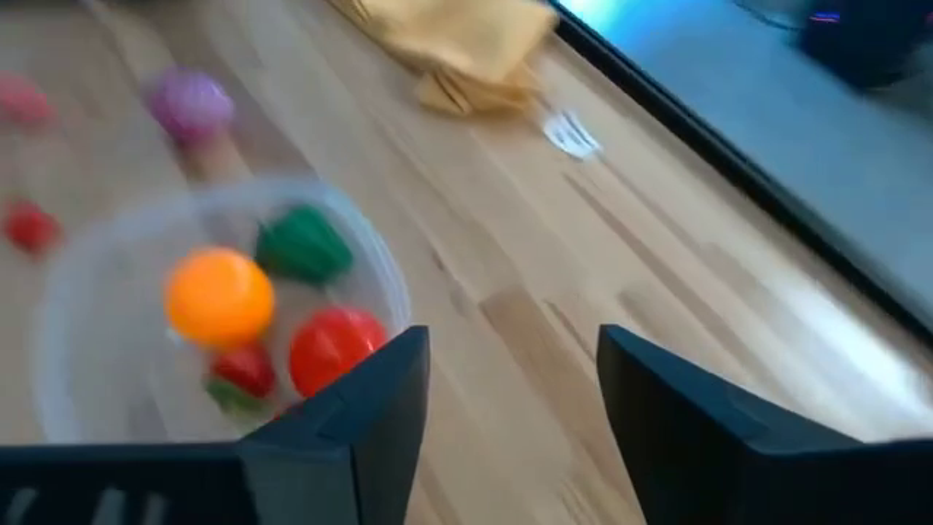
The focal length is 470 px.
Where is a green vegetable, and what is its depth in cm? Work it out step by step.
Pixel: (302, 253)
Opposite edges: (280, 217), (319, 283)
Span in pixels = sqrt((319 - 280)^2 + (283 - 217)^2) = 77 px
Actual span ≈ 4.6 cm
Depth = focal length * actual span / span in pixels = 470 * 4.6 / 77 = 28.1 cm
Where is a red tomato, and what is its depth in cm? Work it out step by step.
Pixel: (341, 334)
Opposite edges: (290, 373), (369, 313)
Span in pixels = sqrt((369 - 290)^2 + (373 - 313)^2) = 99 px
Actual span ≈ 5.0 cm
Depth = focal length * actual span / span in pixels = 470 * 5.0 / 99 = 23.7 cm
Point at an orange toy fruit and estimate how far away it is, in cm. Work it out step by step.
Pixel: (219, 292)
Opposite edges: (171, 275), (268, 324)
Span in pixels = sqrt((268 - 171)^2 + (324 - 275)^2) = 109 px
Actual span ≈ 5.4 cm
Depth = focal length * actual span / span in pixels = 470 * 5.4 / 109 = 23.3 cm
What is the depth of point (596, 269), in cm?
35.1
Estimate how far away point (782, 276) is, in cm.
37.6
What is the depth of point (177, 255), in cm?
30.3
